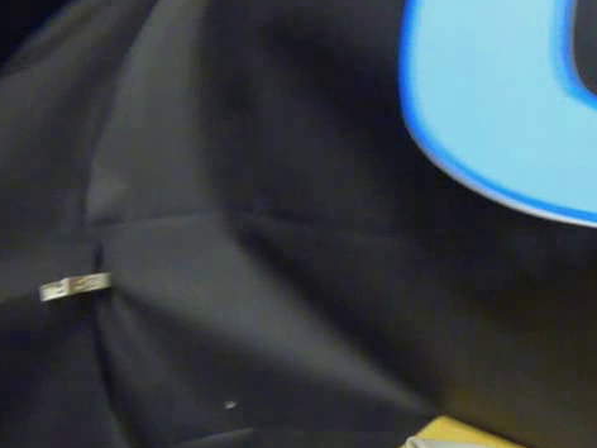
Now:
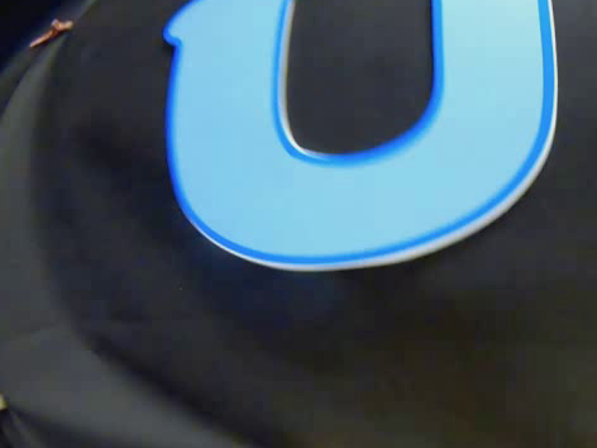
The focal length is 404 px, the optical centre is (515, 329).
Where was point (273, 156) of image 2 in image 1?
[546, 93]
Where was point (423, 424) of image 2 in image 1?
out of view
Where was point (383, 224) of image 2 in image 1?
out of view
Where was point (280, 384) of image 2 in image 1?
[458, 324]
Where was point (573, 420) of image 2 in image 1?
out of view
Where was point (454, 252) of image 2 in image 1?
out of view
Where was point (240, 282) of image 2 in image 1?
[455, 212]
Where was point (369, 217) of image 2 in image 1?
out of view
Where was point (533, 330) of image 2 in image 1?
out of view
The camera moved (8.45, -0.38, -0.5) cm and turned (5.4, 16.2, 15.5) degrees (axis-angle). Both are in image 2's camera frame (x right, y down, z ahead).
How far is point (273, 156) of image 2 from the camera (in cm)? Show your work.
In image 1: (546, 93)
Lens distortion: too large to triangulate
Depth by eye ≈ 23.1 cm
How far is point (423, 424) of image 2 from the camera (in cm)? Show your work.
In image 1: out of view, so can't triangulate
Depth by eye ≈ 36.9 cm
